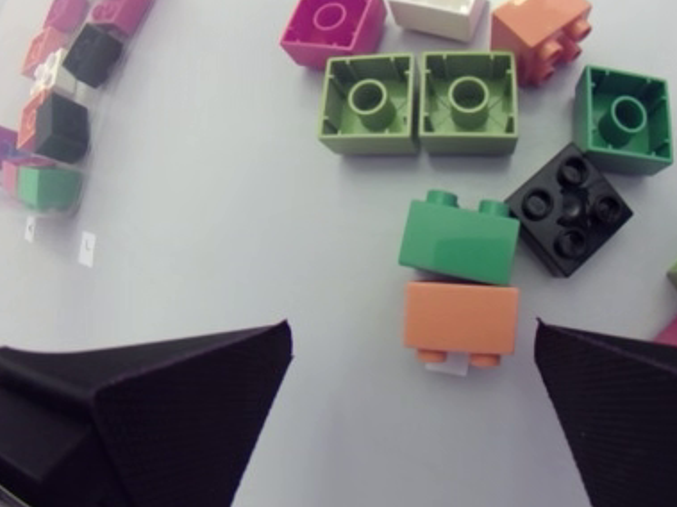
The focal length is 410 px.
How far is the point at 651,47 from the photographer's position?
11.3 cm

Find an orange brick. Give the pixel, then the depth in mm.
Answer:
(459, 318), 106 mm

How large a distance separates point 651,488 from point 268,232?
14.9cm

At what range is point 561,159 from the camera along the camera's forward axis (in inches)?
4.31

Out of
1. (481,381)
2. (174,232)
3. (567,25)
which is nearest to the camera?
(567,25)

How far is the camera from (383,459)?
0.466 ft

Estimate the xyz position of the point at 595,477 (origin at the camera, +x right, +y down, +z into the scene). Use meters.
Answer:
(0.053, 0.051, 0.066)

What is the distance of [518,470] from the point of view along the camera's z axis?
12.5 cm

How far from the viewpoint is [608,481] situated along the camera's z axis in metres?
0.06

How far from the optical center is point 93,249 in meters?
0.20

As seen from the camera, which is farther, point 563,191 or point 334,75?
point 334,75

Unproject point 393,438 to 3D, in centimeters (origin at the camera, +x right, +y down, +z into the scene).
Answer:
(1.9, 7.0, 14.1)

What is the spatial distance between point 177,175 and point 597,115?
0.18m

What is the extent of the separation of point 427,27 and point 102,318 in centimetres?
21.3

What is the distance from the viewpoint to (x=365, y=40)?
137 mm

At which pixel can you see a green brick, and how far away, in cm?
[459,234], 10.8 cm

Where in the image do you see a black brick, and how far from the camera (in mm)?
(568,209), 109 mm

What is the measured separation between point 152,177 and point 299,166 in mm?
83

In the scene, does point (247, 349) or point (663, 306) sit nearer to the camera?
point (247, 349)

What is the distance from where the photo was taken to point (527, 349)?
0.418 feet
